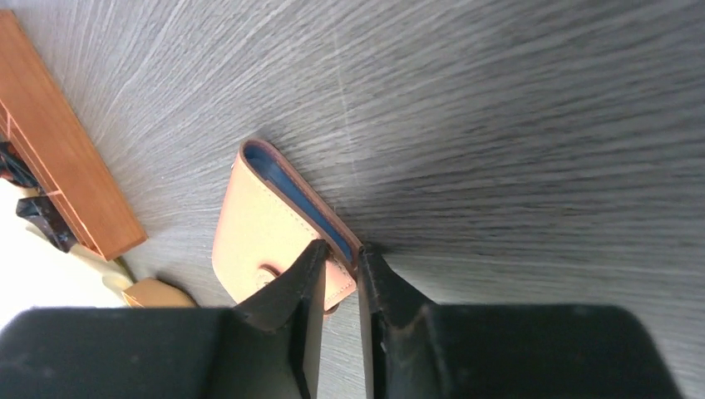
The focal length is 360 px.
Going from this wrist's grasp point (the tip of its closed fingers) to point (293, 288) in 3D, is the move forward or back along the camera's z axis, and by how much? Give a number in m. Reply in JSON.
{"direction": "back", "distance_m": 0.057}

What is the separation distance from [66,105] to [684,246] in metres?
0.480

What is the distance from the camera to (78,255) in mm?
606

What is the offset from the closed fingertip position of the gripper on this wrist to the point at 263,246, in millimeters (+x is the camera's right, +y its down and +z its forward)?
(-37, 2, 21)

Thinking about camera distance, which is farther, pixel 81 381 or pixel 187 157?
pixel 187 157

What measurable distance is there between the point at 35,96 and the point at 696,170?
0.482m

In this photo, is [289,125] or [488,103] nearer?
[488,103]

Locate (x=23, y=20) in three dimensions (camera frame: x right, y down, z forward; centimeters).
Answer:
(-29.6, -16.8, 32.6)

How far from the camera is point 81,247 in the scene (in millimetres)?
608

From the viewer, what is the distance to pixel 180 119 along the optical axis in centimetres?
21.0

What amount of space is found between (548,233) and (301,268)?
7.0cm

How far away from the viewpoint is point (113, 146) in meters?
0.334

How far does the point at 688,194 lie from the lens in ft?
0.238

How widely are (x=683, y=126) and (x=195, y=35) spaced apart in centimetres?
17.1

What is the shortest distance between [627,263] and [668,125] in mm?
34

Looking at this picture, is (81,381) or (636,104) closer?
(81,381)

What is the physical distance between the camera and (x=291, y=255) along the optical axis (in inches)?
6.33

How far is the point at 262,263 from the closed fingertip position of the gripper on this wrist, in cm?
5.1

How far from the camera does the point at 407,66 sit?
0.098 metres

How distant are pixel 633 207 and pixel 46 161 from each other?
1.524ft

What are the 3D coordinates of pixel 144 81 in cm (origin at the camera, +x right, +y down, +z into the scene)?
(-12.5, -7.5, 21.9)

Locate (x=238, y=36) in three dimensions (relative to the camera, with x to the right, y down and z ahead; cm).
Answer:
(-4.3, -6.6, 14.1)

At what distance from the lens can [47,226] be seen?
525mm

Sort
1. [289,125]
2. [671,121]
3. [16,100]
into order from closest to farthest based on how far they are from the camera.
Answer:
[671,121], [289,125], [16,100]

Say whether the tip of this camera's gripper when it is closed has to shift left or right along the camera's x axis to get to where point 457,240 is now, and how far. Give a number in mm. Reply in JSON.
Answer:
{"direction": "right", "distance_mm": 39}

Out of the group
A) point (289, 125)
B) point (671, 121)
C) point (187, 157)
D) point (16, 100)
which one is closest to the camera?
point (671, 121)

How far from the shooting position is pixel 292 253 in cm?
15.9
